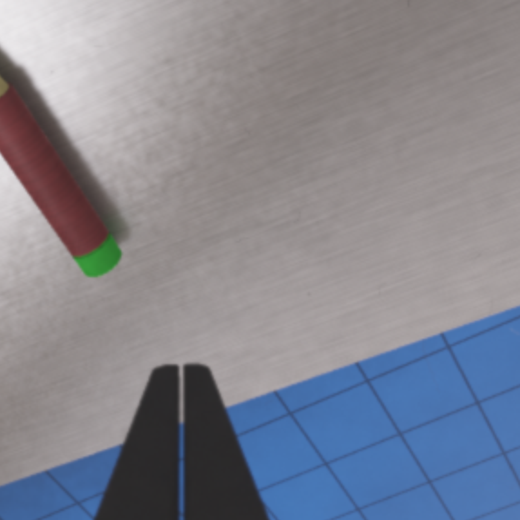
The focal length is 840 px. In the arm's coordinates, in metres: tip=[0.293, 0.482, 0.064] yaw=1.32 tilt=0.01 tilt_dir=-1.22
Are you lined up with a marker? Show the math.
Marker: pixel (26, 151)
Where the gripper would land: (185, 99)
Error right in the image ~ -0.044 m
Error up in the image ~ -0.008 m
Image right, in the arm's axes = (cos(yaw), sin(yaw)) = (cos(1.32), sin(1.32)) = (0.248, 0.969)
Image up, in the arm's axes = (-sin(yaw), cos(yaw)) = (-0.969, 0.248)
Move = error right * image right + error up * image up = -0.044 * (0.248, 0.969) + (-0.008) * (-0.969, 0.248) = (-0.003, -0.045) m
Goal = tip + move = (0.293, 0.482) + (-0.003, -0.045) = (0.290, 0.437) m
Length of the move = sqrt((-0.003)**2 + (-0.045)**2) = 0.045 m
Lined up (within 0.02 m)? 0.045 >= 0.02, so no
